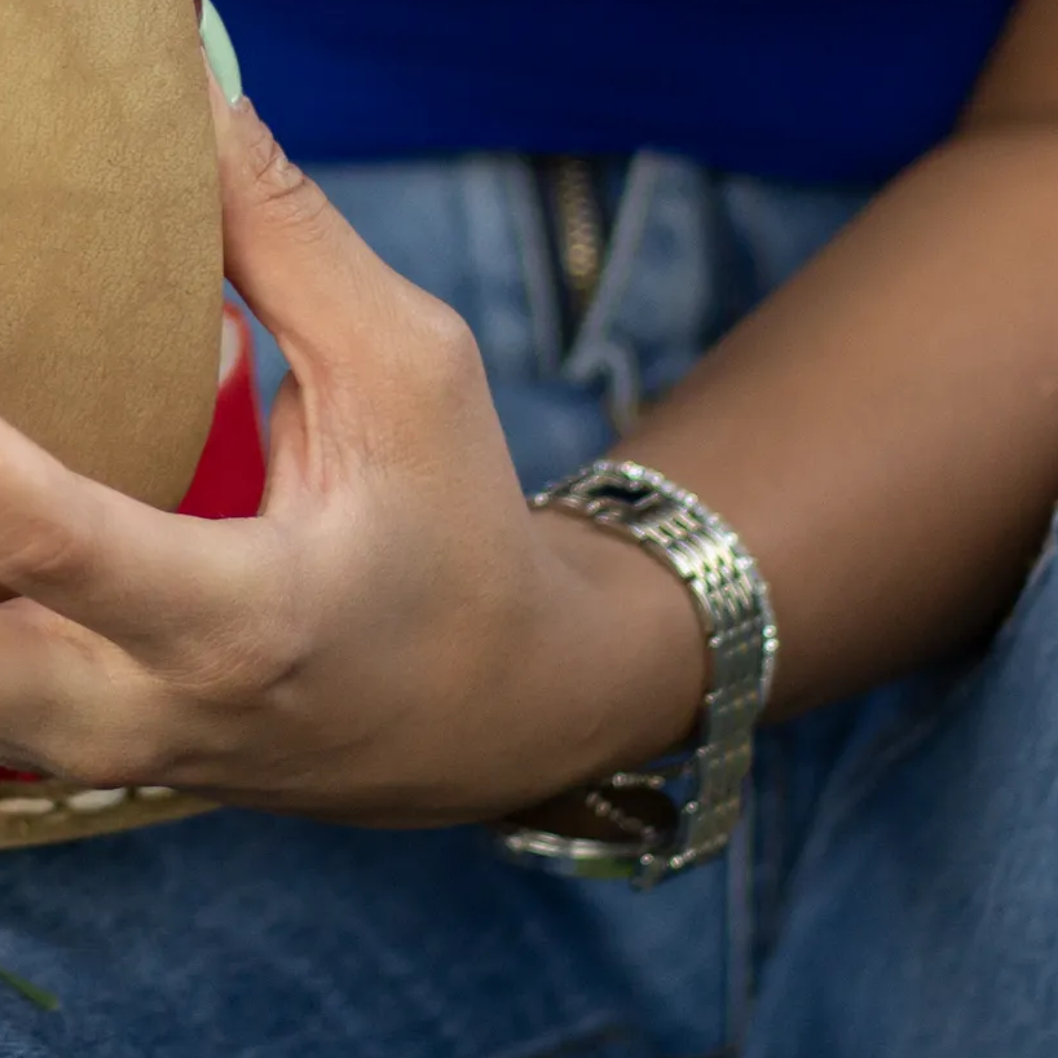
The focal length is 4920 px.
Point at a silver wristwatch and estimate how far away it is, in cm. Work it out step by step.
Position in the image: (734, 687)
Edge pixels: (646, 884), (682, 490)
Apparent span = √((682 - 646)² + (884 - 490)²) = 396 px
Real span ≈ 6.5 cm
Depth = focal length × real span / apparent span = 4920 × 6.5 / 396 = 80.8 cm
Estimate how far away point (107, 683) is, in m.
0.70
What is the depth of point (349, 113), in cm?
88.9
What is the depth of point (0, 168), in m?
0.68
